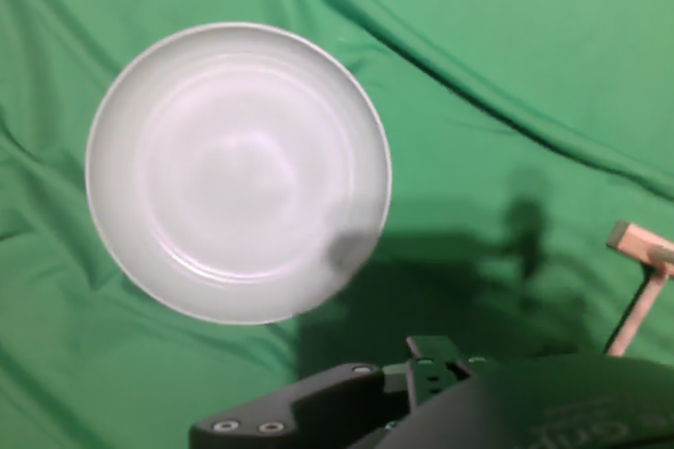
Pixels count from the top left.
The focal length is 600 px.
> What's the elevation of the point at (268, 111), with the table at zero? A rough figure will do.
0 cm
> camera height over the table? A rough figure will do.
41 cm
